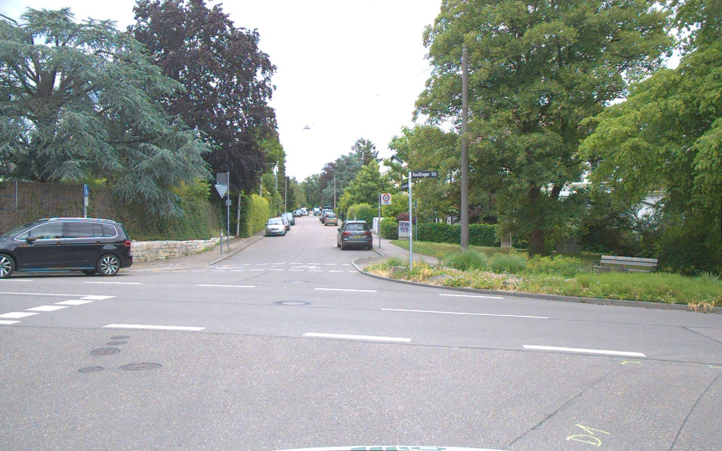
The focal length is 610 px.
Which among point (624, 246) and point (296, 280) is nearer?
point (296, 280)

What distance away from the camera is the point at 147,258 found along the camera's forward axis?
2696 centimetres

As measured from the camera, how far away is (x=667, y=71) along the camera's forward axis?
17.7m

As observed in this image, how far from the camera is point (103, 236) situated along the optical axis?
17875 millimetres

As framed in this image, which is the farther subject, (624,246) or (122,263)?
(624,246)

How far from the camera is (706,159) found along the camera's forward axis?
15.8 meters

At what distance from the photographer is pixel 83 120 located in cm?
2413

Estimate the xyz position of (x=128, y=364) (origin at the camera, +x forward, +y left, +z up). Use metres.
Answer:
(6.44, 2.53, -1.44)

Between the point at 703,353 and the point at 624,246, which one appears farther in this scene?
the point at 624,246

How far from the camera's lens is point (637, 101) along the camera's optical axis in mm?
18492

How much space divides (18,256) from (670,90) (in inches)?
756

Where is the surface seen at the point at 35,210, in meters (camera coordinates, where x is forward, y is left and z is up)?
(24.37, 13.31, 0.44)

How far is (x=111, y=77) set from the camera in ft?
89.7

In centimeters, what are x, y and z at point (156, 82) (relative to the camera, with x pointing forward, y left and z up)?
(3019, 1046, 663)

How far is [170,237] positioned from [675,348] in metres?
25.2

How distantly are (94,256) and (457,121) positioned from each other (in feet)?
61.8

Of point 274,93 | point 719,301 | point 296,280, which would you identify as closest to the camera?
point 719,301

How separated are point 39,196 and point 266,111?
22428 millimetres

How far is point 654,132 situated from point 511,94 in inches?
324

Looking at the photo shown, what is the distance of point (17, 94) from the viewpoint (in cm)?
2417

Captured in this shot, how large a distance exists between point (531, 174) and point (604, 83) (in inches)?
202

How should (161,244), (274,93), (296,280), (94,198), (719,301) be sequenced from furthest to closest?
(274,93)
(161,244)
(94,198)
(296,280)
(719,301)

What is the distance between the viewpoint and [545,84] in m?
26.3
